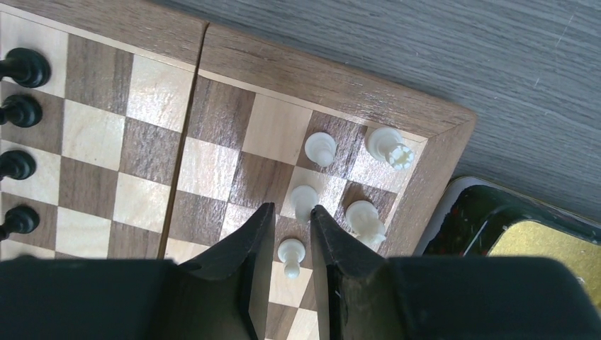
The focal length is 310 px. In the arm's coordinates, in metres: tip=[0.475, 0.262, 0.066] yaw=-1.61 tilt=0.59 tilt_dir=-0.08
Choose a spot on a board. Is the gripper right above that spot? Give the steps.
Board: pixel (212, 170)
Going straight down, the gripper lands at: (290, 196)
Error right in the picture ≈ -0.041 m
Error up in the picture ≈ 0.015 m
Picture right, in the arm's axes = (cos(yaw), sin(yaw)) = (cos(-1.61), sin(-1.61)) = (-0.039, -0.999)
Picture up, in the arm's axes = (-sin(yaw), cos(yaw)) = (0.999, -0.039)
Move = error right * picture right + error up * picture up = -0.041 * (-0.039, -0.999) + 0.015 * (0.999, -0.039) = (0.017, 0.040) m
Target = tip + move = (0.475, 0.262) + (0.017, 0.040) = (0.492, 0.302) m
Length of the move = sqrt(0.017^2 + 0.040^2) = 0.043 m
Lined up (within 0.02 m)? 0.043 >= 0.02, so no
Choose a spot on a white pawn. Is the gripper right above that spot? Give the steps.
White pawn: pixel (291, 256)
Going straight down, the gripper lands at: (290, 196)
Error right in the picture ≈ 0.001 m
Error up in the picture ≈ -0.034 m
Picture right, in the arm's axes = (cos(yaw), sin(yaw)) = (cos(-1.61), sin(-1.61)) = (-0.039, -0.999)
Picture up, in the arm's axes = (-sin(yaw), cos(yaw)) = (0.999, -0.039)
Move = error right * picture right + error up * picture up = 0.001 * (-0.039, -0.999) + (-0.034) * (0.999, -0.039) = (-0.034, 0.000) m
Target = tip + move = (0.475, 0.262) + (-0.034, 0.000) = (0.441, 0.262) m
Length of the move = sqrt((-0.034)^2 + 0.000^2) = 0.034 m
Lined up (within 0.02 m)? 0.034 >= 0.02, so no
